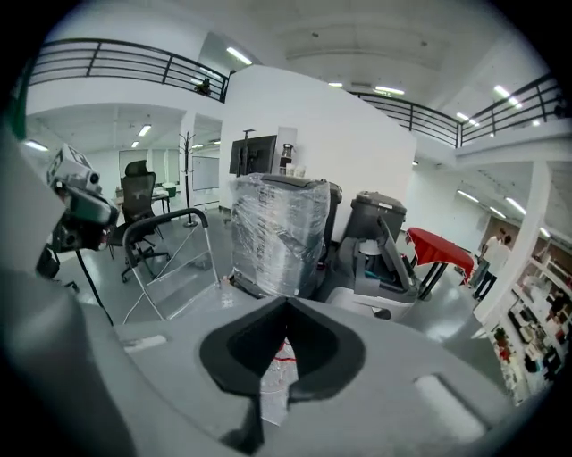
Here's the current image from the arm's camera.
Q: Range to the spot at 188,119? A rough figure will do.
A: around 199 cm
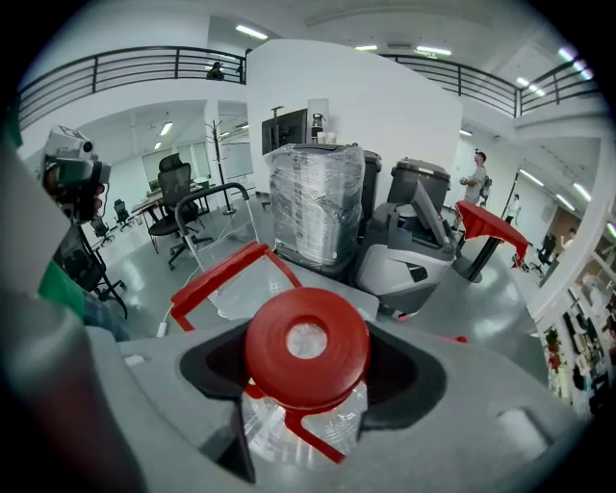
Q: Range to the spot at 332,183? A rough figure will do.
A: around 83 cm
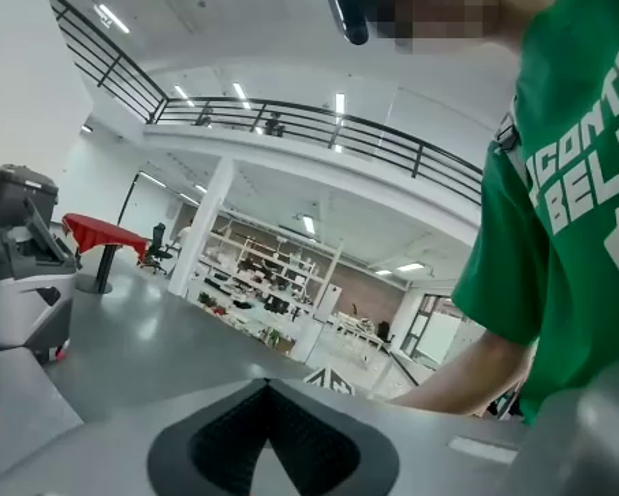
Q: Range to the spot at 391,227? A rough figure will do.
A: around 399 cm
